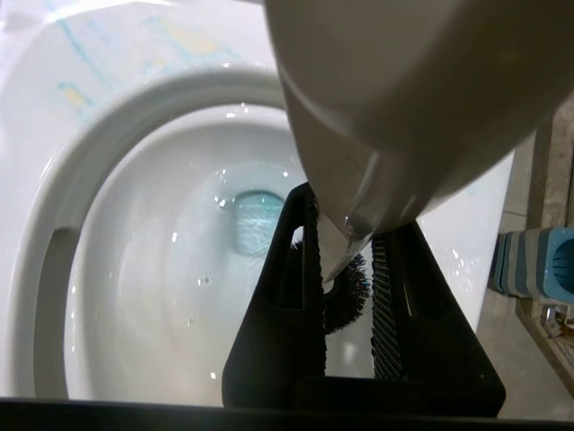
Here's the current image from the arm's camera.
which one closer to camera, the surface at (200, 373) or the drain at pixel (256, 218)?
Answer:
surface at (200, 373)
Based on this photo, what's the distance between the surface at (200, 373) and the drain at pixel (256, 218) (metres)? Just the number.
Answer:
0.183
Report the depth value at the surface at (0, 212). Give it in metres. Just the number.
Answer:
0.277
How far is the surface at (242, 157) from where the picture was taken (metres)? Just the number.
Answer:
0.405
